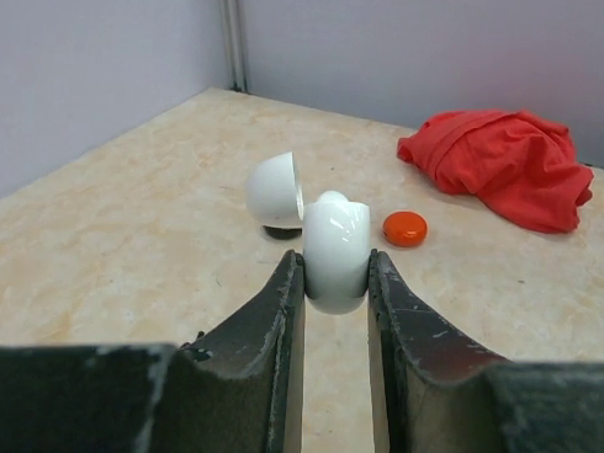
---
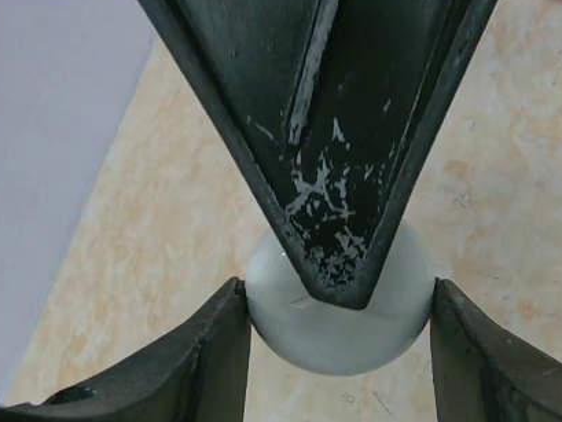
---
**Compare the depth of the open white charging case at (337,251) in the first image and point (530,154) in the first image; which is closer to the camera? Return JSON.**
{"value": "open white charging case at (337,251) in the first image"}

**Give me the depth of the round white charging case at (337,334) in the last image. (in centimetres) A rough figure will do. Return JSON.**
{"value_cm": 13}

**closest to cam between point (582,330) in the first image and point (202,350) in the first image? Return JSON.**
{"value": "point (202,350) in the first image"}

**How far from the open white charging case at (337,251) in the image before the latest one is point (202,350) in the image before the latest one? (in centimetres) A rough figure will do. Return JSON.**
{"value_cm": 6}

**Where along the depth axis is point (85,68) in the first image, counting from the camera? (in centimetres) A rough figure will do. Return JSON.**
{"value_cm": 69}

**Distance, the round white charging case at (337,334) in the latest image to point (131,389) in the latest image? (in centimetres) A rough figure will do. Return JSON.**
{"value_cm": 6}

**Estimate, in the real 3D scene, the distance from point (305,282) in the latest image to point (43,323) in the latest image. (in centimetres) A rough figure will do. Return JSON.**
{"value_cm": 56}

